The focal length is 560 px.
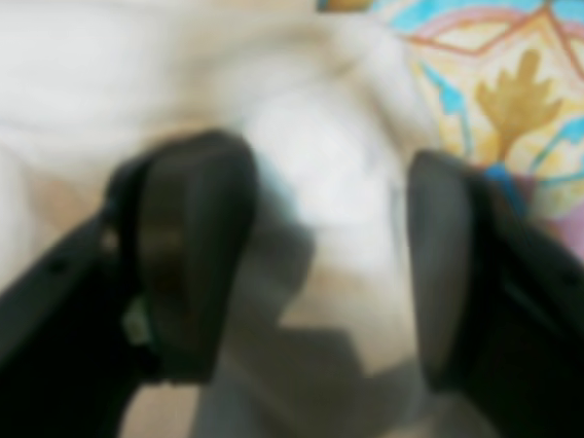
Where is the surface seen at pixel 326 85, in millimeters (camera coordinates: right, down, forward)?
(7, -25, 106)

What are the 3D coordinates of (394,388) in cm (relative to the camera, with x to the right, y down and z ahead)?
(2.0, 3.3, 10.9)

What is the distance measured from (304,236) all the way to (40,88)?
0.059 meters

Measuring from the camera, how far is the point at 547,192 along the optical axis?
0.114m

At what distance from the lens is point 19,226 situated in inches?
4.62

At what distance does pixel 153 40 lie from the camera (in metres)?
0.109

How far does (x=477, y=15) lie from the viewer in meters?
0.112

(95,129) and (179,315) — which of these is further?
(95,129)

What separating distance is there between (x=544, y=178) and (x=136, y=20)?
0.087 meters

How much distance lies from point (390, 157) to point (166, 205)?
45 mm

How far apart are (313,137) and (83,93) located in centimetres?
4.6

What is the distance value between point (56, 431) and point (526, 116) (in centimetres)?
10.0

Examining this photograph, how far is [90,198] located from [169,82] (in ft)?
0.093

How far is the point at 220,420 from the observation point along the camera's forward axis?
0.116 metres

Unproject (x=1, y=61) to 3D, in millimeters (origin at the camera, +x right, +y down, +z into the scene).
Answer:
(-57, -31, 111)

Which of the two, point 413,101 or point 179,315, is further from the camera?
point 413,101

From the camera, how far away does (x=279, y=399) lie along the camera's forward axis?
11.3cm

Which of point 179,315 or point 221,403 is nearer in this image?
point 179,315

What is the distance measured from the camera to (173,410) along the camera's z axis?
11.7 centimetres

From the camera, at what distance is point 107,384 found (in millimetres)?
84

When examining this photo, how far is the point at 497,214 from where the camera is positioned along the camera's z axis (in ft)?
0.289
